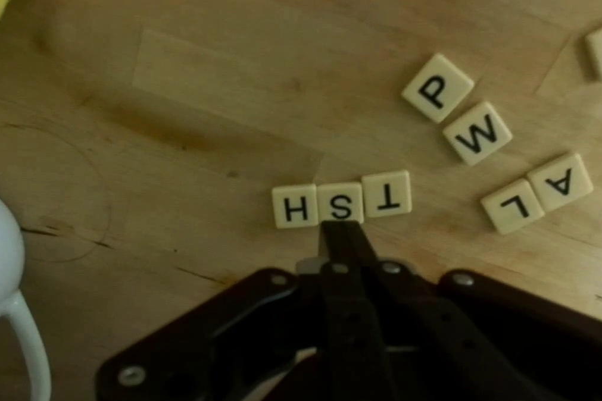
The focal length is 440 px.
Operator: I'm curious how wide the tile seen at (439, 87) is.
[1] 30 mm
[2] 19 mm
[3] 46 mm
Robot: [2] 19 mm
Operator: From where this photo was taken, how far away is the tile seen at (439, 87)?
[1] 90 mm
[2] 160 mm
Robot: [2] 160 mm
